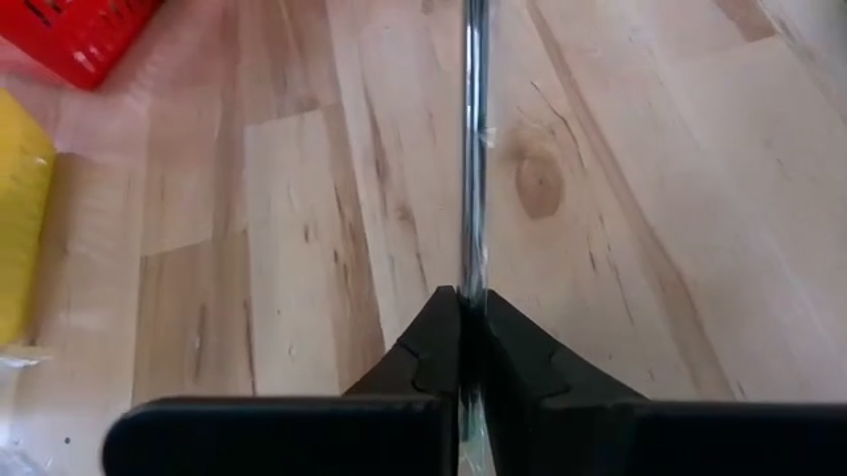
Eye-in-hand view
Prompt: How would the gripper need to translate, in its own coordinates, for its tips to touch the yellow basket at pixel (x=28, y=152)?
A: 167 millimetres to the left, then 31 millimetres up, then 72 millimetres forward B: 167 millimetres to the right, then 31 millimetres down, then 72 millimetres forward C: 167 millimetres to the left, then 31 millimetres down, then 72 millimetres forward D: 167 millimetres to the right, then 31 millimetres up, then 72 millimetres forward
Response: A

